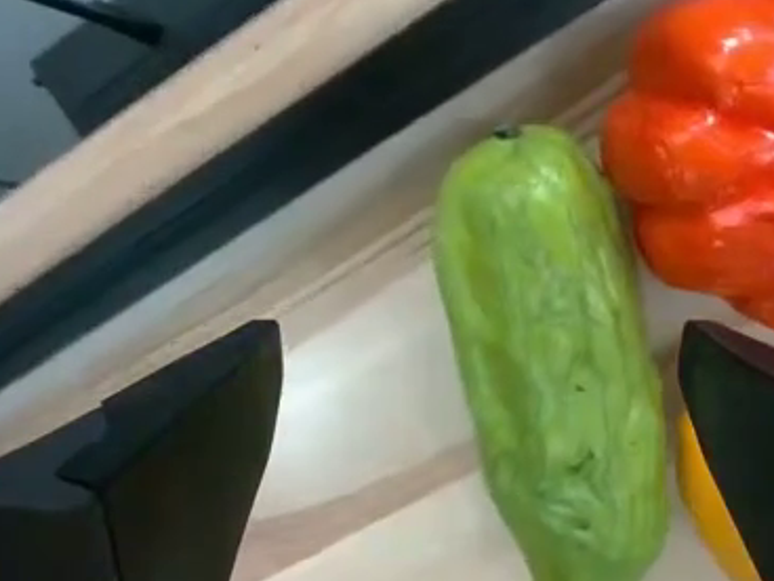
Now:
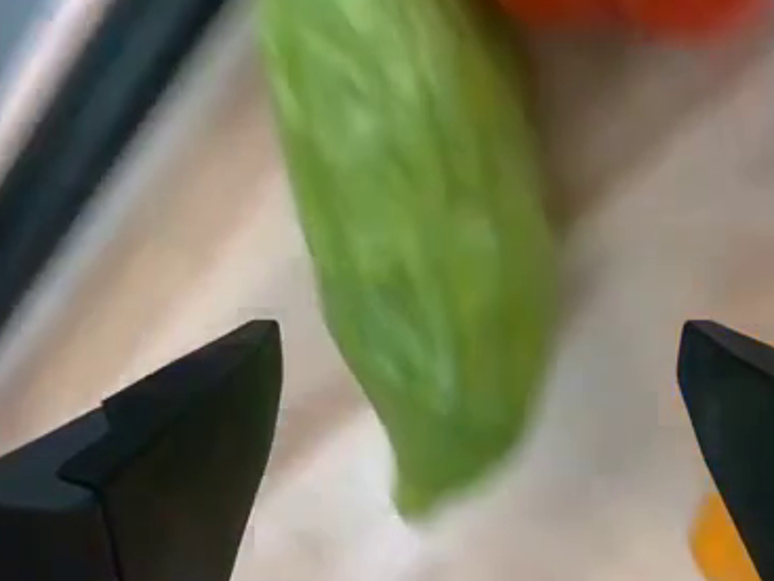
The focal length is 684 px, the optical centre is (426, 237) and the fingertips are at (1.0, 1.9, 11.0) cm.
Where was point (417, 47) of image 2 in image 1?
[607, 281]
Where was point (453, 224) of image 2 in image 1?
[623, 419]
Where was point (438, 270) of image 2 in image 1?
[618, 451]
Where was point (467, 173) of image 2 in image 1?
[635, 378]
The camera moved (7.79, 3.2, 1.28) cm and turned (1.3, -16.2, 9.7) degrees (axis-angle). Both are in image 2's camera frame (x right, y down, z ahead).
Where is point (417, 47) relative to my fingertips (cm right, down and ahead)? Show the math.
Same point in image 1: (607, 281)
Lens distortion: small
Without the rotation = (607, 281) rotated by (-1.3, 16.2, -9.7) degrees = (844, 250)
Parallax in x = 844 - 417 = 427 px
Pixels from centre = 844 - 426 = 418 px
Depth = (focal length * move right - pixels from centre * move ahead) / parallax = (684 * 7.79 - 418 * 1.28) / 427 = (5328.36 - 535.04) / 427 = 4793.32 / 427 = 11.2 cm
Right of the camera = (x - centre x) * depth / focal length = (417 - 426) * 11.2 / 684 = -0.1 cm
Down from the camera = (y - centre y) * depth / focal length = (47 - 237) * 11.2 / 684 = -3.1 cm
Offset = (right, down, depth) - fingertips = (-0.1, -3.1, 11.2) - (1.0, 1.9, 11.0) = (-1.1, -5.0, 0.2) cm
Would the fingertips close on that exact spot? no
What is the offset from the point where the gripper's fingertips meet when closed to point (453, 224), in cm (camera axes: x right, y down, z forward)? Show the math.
Same point in image 1: (623, 419)
Lens distortion: small
Without the rotation = (623, 419) rotated by (-1.3, 16.2, -9.7) degrees = (895, 404)
Parallax in x = 895 - 453 = 442 px
Pixels from centre = 895 - 426 = 469 px
Depth = (focal length * move right - pixels from centre * move ahead) / parallax = (684 * 7.79 - 469 * 1.28) / 442 = (5328.36 - 600.32) / 442 = 4728.04 / 442 = 10.7 cm
Right of the camera = (x - centre x) * depth / focal length = (453 - 426) * 10.7 / 684 = 0.4 cm
Down from the camera = (y - centre y) * depth / focal length = (224 - 237) * 10.7 / 684 = -0.2 cm
Offset = (right, down, depth) - fingertips = (0.4, -0.2, 10.7) - (1.0, 1.9, 11.0) = (-0.6, -2.1, -0.3) cm
Would the fingertips close on that exact spot? no
